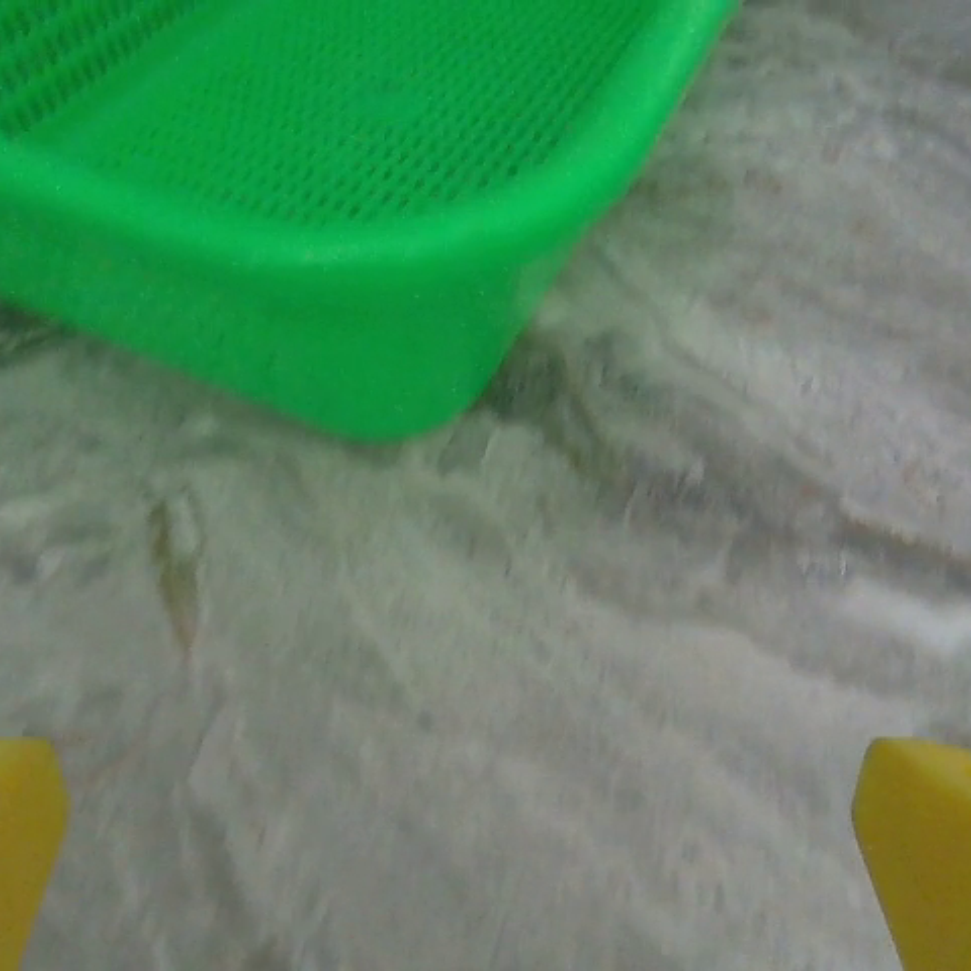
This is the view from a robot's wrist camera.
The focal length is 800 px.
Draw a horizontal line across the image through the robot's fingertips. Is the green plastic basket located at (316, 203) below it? No.
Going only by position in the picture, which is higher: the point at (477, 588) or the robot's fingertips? In the picture, the point at (477, 588) appears higher than the robot's fingertips.
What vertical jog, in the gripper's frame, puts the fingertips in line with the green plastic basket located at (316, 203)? It's 1.7 in up.
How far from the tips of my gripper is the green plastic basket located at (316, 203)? Distance is 9.0 in.
